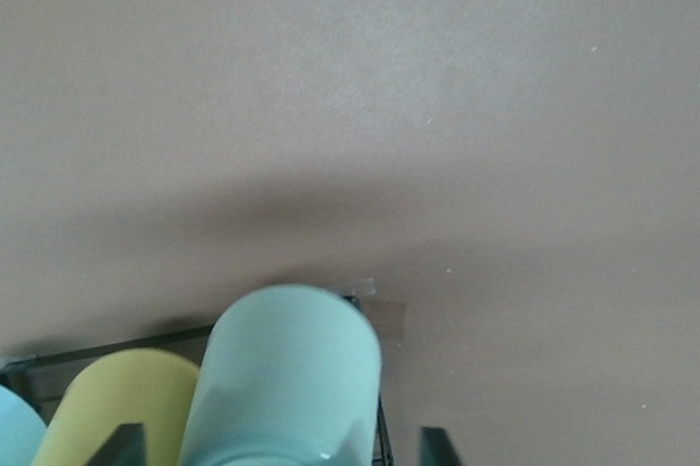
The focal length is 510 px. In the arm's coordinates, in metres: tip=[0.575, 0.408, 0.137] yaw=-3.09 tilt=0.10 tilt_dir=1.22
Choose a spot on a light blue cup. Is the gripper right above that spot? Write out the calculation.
Light blue cup: at (278, 445)
Going straight down, the gripper lands at: (287, 442)
Gap right in the picture ~ -0.002 m
Gap up in the picture ~ 0.009 m
Picture right, in the arm's axes = (cos(yaw), sin(yaw)) = (cos(-3.09), sin(-3.09)) = (-0.999, -0.052)
Picture up, in the arm's axes = (-sin(yaw), cos(yaw)) = (0.052, -0.999)
Move = gap right * picture right + gap up * picture up = -0.002 * (-0.999, -0.052) + 0.009 * (0.052, -0.999) = (0.002, -0.009) m
Target = tip + move = (0.575, 0.408) + (0.002, -0.009) = (0.577, 0.399) m
Length of the move = sqrt(0.002**2 + (-0.009)**2) = 0.009 m
Lined up (within 0.02 m)? 0.009 < 0.02, so yes
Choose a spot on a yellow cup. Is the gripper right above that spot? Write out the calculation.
Yellow cup: at (139, 385)
Going straight down, the gripper lands at: (287, 442)
Gap right in the picture ~ -0.059 m
Gap up in the picture ~ 0.005 m
Picture right, in the arm's axes = (cos(yaw), sin(yaw)) = (cos(-3.09), sin(-3.09)) = (-0.999, -0.052)
Picture up, in the arm's axes = (-sin(yaw), cos(yaw)) = (0.052, -0.999)
Move = gap right * picture right + gap up * picture up = -0.059 * (-0.999, -0.052) + 0.005 * (0.052, -0.999) = (0.059, -0.002) m
Target = tip + move = (0.575, 0.408) + (0.059, -0.002) = (0.634, 0.406) m
Length of the move = sqrt(0.059**2 + (-0.002)**2) = 0.059 m
Lined up (within 0.02 m)? 0.059 >= 0.02, so no
